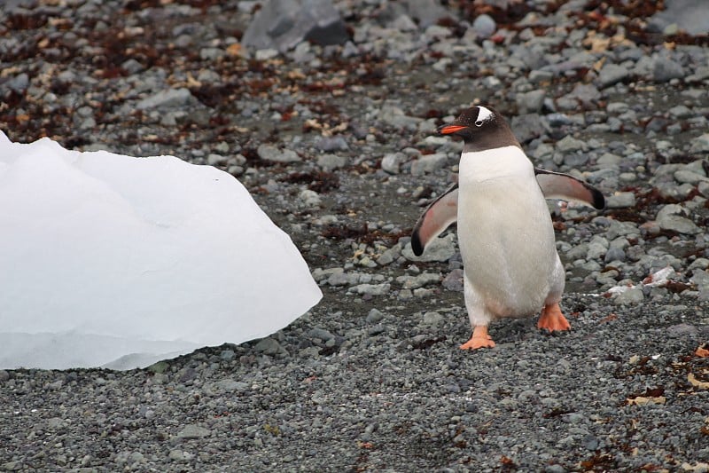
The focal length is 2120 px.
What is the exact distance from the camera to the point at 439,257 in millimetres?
15344

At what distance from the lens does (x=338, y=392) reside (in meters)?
11.1

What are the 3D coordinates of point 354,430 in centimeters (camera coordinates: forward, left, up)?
(1020, 0, -93)

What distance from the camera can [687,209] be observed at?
1587 centimetres

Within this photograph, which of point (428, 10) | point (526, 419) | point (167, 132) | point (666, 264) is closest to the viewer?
point (526, 419)

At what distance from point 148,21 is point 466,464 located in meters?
19.5

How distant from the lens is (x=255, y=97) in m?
22.7

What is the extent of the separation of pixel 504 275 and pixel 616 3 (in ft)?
45.1

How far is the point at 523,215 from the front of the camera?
11.9 meters

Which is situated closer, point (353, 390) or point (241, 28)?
point (353, 390)

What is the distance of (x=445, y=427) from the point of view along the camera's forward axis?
10.0m

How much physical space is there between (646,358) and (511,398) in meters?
0.92

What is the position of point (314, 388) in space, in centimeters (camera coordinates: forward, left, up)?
(1125, 21, -80)

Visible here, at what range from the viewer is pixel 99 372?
1178cm

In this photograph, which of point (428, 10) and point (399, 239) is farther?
point (428, 10)

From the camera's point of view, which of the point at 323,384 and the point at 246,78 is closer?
the point at 323,384

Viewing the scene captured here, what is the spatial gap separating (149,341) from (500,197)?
6.89 feet

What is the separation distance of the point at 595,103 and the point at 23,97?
21.3 feet

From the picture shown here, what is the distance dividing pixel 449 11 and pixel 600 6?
77.6 inches

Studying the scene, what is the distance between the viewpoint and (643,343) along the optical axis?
11430 millimetres

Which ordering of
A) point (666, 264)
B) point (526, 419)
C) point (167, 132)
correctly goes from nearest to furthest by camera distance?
point (526, 419), point (666, 264), point (167, 132)

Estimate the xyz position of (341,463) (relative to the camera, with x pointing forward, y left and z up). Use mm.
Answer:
(9594, 58, -1024)

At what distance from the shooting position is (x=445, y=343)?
12266 millimetres
